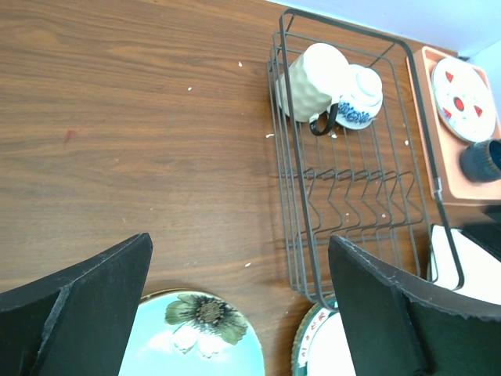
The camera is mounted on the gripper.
<question>Tell me the gap between the fingertips and the mug @ (318, 74).
(A) 34.3 centimeters
(B) 48.3 centimeters</question>
<answer>(A) 34.3 centimeters</answer>
<question>How far ahead, along the approach direction, is the pale green flower plate @ (186, 332) from the gripper fingers?
(A) 3.2 centimeters
(B) 7.1 centimeters
(C) 4.8 centimeters
(D) 10.6 centimeters</question>
<answer>(A) 3.2 centimeters</answer>
<question>How far ahead of the fingertips is the dish rack @ (350, 184), measured along the gripper's pointing direction?
(A) 28.0 centimeters
(B) 55.4 centimeters</question>
<answer>(A) 28.0 centimeters</answer>
<question>How far does the dish rack @ (350, 184) sit to either side of the jaws?
(A) 17.5 centimeters to the right
(B) 17.5 centimeters to the left</question>
<answer>(A) 17.5 centimeters to the right</answer>
<question>Looking at the image, how far left or right of the fingertips is the pale green flower plate @ (186, 332)?
(A) 7.2 centimeters to the right
(B) 7.2 centimeters to the left</question>
<answer>(B) 7.2 centimeters to the left</answer>
